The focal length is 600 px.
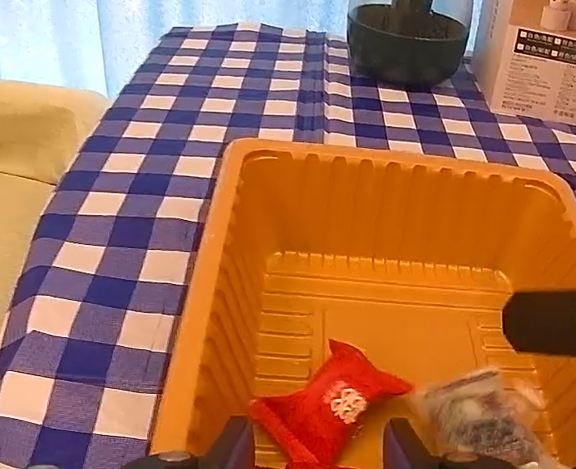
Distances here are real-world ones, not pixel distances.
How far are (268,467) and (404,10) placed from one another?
47.0 cm

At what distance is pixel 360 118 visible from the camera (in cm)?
53.8

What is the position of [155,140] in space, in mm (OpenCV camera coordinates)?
(-109, -78, 485)

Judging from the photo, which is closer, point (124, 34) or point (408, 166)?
point (408, 166)

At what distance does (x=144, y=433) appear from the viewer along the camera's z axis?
274 mm

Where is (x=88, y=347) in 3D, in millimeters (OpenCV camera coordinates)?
(-109, 59, 310)

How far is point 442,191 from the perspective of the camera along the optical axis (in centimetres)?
36.1

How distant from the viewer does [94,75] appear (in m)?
1.089

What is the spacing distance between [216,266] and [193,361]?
2.20 inches

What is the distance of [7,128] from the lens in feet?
3.306

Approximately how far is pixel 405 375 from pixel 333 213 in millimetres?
112

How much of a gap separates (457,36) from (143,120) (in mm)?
323

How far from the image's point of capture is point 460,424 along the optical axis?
0.836 ft

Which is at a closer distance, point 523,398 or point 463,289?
point 523,398

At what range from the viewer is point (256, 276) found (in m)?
0.342

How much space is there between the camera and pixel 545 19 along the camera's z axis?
20.09 inches

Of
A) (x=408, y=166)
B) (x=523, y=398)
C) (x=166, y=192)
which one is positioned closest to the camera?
(x=523, y=398)

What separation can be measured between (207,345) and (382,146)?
304 mm

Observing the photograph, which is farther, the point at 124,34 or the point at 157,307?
the point at 124,34

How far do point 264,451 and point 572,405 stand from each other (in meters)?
0.157

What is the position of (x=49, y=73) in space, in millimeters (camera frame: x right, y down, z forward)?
(-479, -327, 1120)

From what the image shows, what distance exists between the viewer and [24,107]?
3.221ft

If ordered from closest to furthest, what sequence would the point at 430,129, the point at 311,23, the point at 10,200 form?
the point at 430,129 → the point at 311,23 → the point at 10,200
